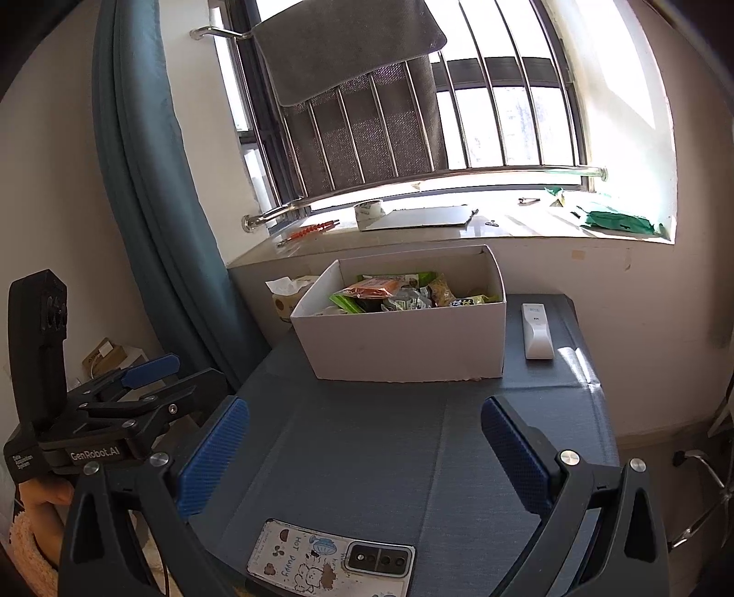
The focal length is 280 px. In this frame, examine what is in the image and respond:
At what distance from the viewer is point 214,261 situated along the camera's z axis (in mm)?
697

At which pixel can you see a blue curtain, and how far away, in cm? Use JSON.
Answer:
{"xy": [152, 184], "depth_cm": 50.8}

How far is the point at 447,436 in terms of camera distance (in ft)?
0.987

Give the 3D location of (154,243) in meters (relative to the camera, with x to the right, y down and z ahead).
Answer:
(-0.570, -0.203, 0.606)

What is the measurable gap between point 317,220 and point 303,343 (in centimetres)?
76.8

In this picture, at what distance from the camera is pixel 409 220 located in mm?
706

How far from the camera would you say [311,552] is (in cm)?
20.2

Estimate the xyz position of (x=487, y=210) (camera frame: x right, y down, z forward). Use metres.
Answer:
(0.334, -0.284, 0.658)

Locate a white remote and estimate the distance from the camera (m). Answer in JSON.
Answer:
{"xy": [538, 331], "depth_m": 0.368}

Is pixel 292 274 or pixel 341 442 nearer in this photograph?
pixel 341 442

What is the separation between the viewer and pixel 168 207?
553 millimetres

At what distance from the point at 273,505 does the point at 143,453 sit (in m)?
0.243

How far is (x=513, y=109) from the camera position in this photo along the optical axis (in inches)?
24.10

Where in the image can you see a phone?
(330, 563)

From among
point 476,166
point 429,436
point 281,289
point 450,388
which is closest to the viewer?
point 429,436

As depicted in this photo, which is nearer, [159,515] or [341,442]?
[159,515]

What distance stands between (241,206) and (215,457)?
988 mm

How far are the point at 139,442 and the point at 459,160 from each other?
1010 millimetres

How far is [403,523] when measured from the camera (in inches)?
8.77

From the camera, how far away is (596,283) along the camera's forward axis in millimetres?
429
